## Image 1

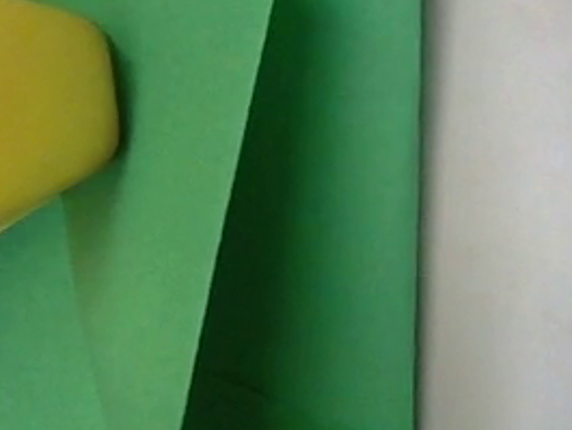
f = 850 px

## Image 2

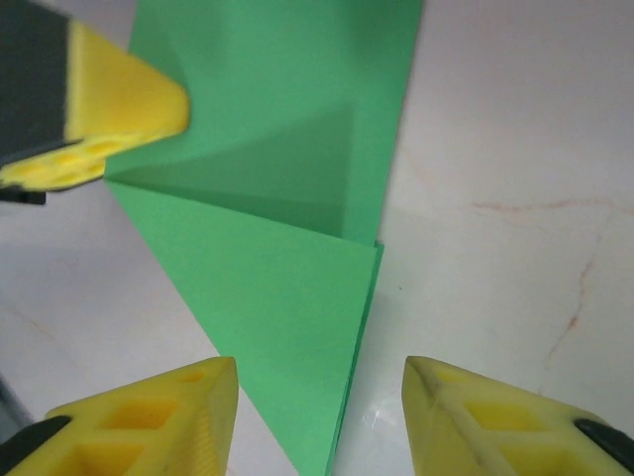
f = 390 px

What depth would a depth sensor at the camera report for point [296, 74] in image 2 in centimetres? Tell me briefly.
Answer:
Around 14.8 cm.
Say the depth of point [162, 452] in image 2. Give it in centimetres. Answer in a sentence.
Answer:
Its depth is about 5.6 cm.
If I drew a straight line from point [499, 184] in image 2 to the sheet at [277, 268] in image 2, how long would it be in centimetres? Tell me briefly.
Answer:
Roughly 7.9 cm.
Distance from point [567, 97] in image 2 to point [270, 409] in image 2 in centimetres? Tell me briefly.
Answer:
approx 14.4 cm
